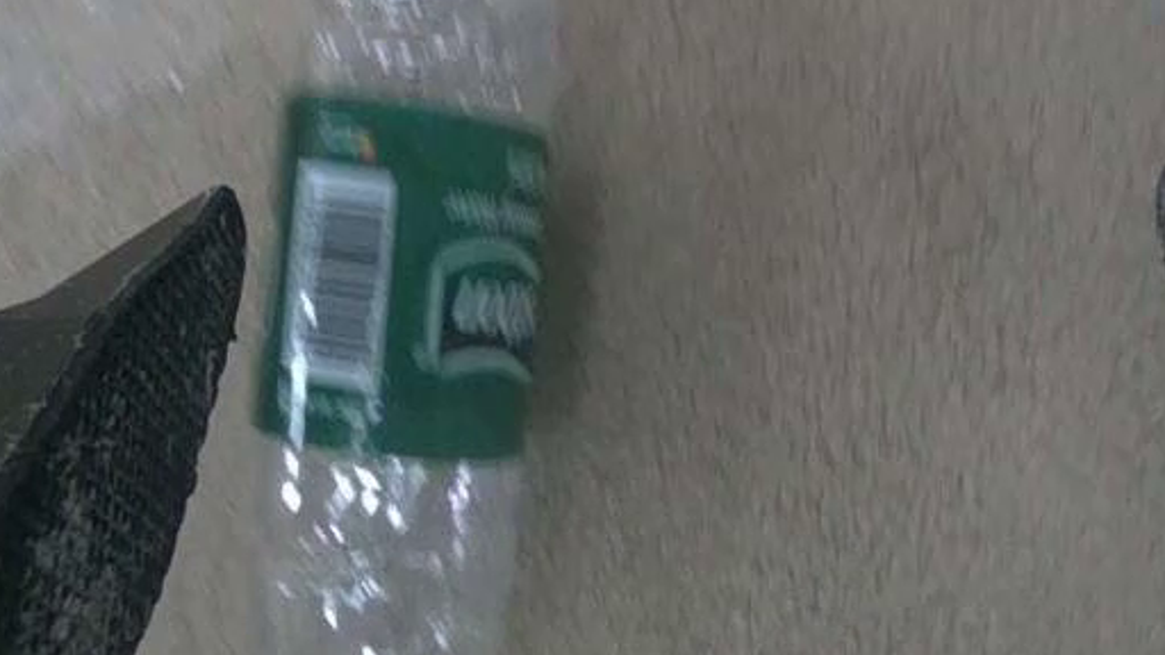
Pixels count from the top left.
Prompt: Would you say the green label @ (412, 214) is wider than 3 centimeters?
Response: Yes

Prompt: What's the camera depth reading for the green label @ (412, 214)? (Unit: centimetres)
Response: I'd say 21.6 centimeters.

